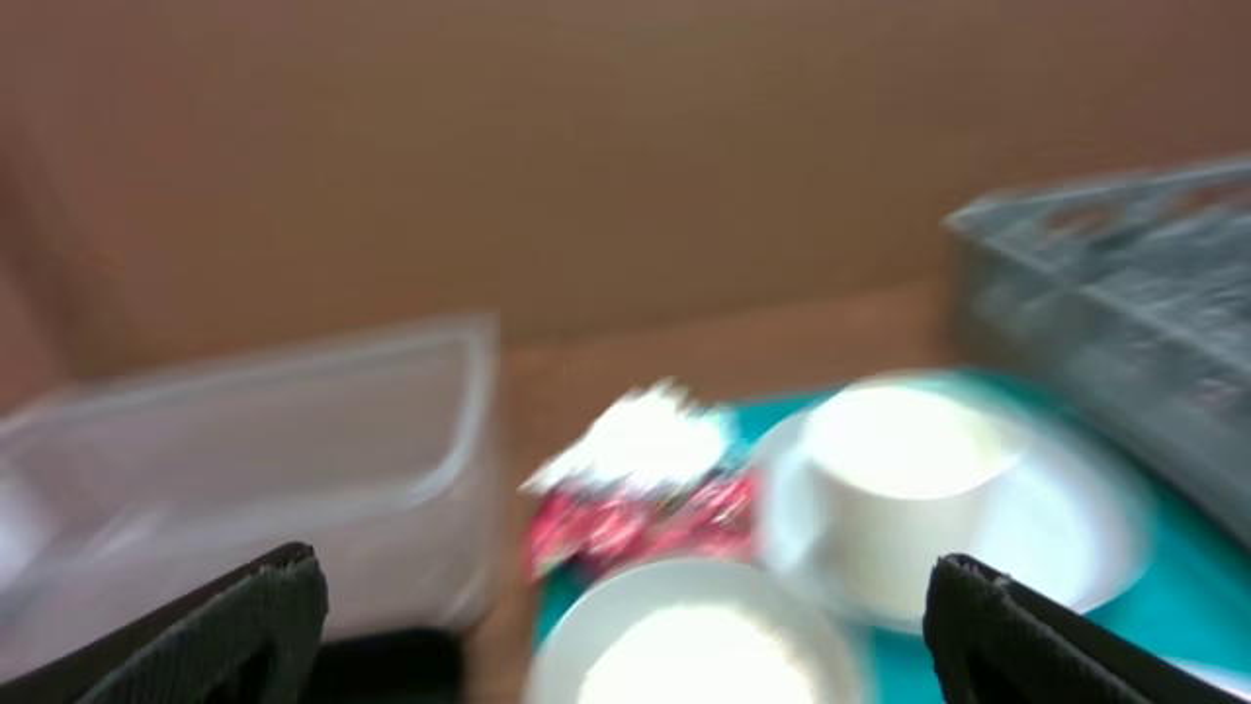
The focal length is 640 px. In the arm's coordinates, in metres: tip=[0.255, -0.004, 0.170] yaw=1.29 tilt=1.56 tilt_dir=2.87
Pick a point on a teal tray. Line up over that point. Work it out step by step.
Teal tray: at (1183, 613)
Going straight down, the gripper lands: below the image
Gap right in the image ≈ 0.212 m
Gap up in the image ≈ 0.119 m
Image right, in the arm's axes = (cos(yaw), sin(yaw)) = (cos(1.29), sin(1.29)) = (0.277, 0.961)
Image up, in the arm's axes = (-sin(yaw), cos(yaw)) = (-0.961, 0.277)
Move = gap right * image right + gap up * image up = 0.212 * (0.277, 0.961) + 0.119 * (-0.961, 0.277) = (-0.056, 0.237) m
New position = tip + move = (0.255, -0.004) + (-0.056, 0.237) = (0.199, 0.233) m
Length of the move = sqrt((-0.056)^2 + 0.237^2) = 0.244 m
Lined up to begin with (within 0.02 m)? 0.244 >= 0.02, so no
